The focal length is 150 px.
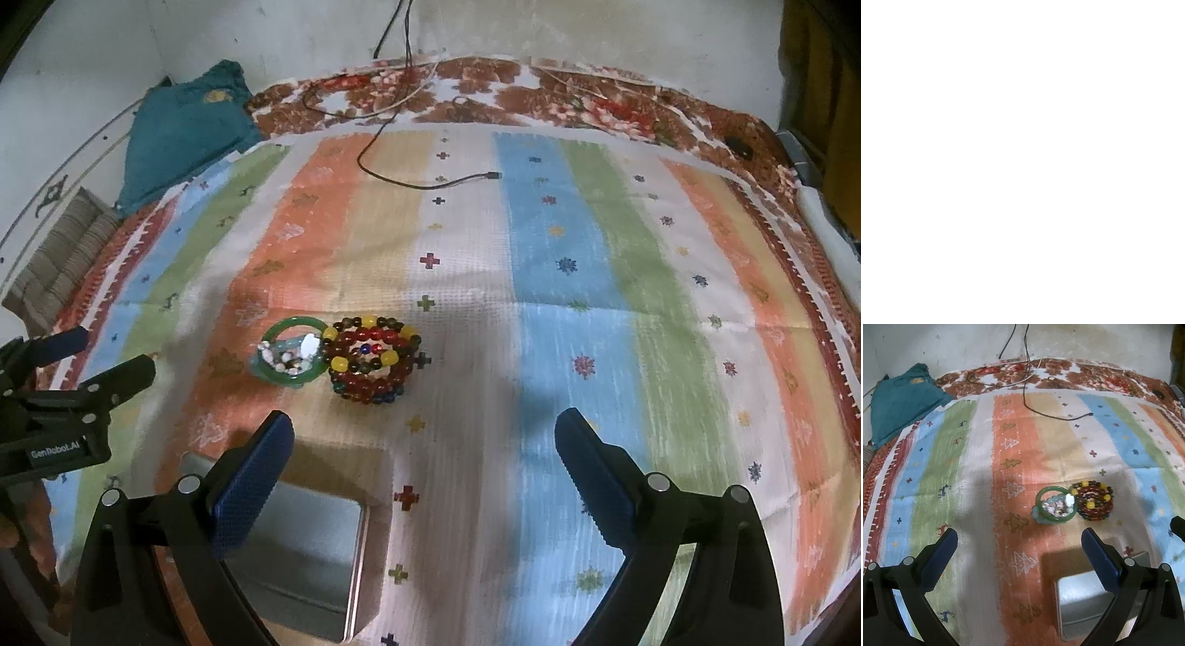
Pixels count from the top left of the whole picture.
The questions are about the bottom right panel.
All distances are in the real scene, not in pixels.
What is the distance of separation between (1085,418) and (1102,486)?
24.2 cm

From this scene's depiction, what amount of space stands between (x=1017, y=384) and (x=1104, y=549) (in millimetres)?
666

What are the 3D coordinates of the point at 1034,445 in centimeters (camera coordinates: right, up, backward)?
(2.4, 9.2, -34.6)

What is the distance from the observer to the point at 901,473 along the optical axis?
32.3 cm

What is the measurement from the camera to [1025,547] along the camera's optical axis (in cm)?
22.2

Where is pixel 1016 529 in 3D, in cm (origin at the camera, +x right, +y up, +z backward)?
(-1.2, -7.2, -24.0)

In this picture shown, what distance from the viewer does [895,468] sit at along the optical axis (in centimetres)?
33.7

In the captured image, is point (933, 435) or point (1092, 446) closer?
point (1092, 446)

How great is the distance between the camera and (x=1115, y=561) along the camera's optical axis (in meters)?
0.065

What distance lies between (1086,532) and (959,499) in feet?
0.786

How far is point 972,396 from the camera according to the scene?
509 mm

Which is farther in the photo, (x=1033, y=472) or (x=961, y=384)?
(x=961, y=384)

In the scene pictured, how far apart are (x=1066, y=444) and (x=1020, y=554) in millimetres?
263

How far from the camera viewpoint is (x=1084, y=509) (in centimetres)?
25.4

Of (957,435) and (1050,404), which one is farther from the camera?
(1050,404)

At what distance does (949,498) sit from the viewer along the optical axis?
0.898 feet

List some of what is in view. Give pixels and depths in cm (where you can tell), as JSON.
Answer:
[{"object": "black cable", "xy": [1043, 414]}, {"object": "teal cloth", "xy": [903, 401], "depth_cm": 43.3}, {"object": "green bangle", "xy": [1054, 506]}, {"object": "open metal tin", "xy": [1086, 601], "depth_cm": 16.7}]

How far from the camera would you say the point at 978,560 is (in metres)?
0.211
